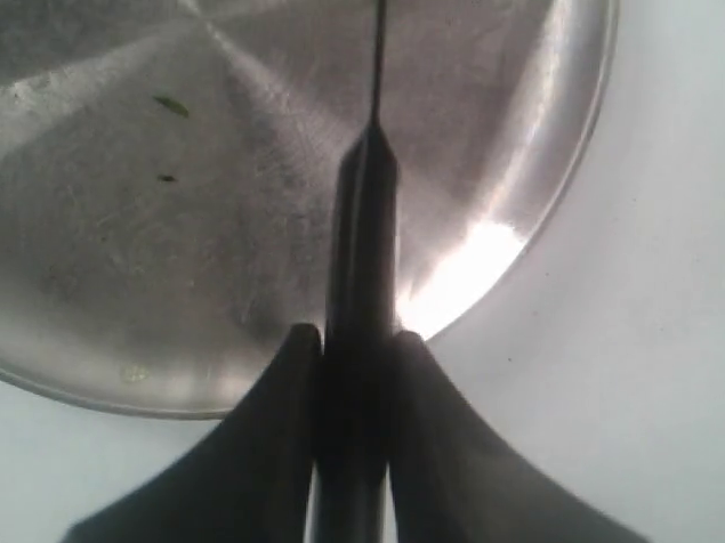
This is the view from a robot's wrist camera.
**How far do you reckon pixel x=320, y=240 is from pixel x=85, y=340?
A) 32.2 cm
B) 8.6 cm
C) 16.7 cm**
B

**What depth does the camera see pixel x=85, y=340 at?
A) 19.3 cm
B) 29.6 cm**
A

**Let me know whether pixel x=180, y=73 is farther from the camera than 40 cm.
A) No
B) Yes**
A

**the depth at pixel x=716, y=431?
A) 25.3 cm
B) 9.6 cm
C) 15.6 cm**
A

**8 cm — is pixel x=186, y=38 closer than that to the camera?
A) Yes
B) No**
B

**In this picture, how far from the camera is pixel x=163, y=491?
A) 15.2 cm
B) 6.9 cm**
B

